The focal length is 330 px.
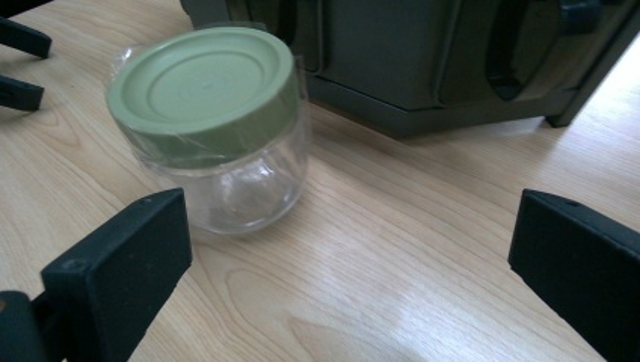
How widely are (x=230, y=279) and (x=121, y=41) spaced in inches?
12.29

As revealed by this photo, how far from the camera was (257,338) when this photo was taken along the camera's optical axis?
15.3 centimetres

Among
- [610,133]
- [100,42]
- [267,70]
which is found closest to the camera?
[267,70]

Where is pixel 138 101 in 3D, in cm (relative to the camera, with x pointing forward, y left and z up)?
(13.5, 7.5, 3.3)

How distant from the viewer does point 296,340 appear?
151 millimetres

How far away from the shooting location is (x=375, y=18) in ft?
0.550

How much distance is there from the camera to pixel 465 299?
0.157 metres

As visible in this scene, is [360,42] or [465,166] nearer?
[360,42]

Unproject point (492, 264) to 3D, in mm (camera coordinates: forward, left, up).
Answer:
(167, -89, -43)

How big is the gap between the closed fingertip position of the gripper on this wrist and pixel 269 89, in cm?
5.3

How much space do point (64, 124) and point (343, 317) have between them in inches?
10.55

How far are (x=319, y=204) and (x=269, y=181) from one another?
52 millimetres

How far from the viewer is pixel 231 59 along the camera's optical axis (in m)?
0.152

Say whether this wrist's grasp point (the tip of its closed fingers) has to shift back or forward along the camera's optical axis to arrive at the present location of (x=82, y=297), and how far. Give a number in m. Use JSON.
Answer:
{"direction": "back", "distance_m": 0.058}

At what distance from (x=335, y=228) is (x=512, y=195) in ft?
0.349

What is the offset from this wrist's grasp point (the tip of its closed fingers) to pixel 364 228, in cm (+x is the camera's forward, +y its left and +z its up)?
(7.3, -1.7, -2.0)

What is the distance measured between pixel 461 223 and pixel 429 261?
0.031 metres

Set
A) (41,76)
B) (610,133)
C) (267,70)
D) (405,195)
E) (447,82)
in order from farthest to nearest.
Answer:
(41,76) → (610,133) → (405,195) → (447,82) → (267,70)

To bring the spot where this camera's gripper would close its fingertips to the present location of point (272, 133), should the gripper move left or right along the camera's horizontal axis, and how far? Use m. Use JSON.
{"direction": "left", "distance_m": 0.028}

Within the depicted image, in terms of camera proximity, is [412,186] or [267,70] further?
[412,186]

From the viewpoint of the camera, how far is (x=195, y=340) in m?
0.154

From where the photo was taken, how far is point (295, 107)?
13.9 centimetres

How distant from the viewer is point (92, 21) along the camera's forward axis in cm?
38.1

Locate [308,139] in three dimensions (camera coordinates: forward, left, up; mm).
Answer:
(232, 8, 29)

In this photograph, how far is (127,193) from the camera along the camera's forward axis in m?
0.213

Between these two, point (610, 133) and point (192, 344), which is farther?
point (610, 133)
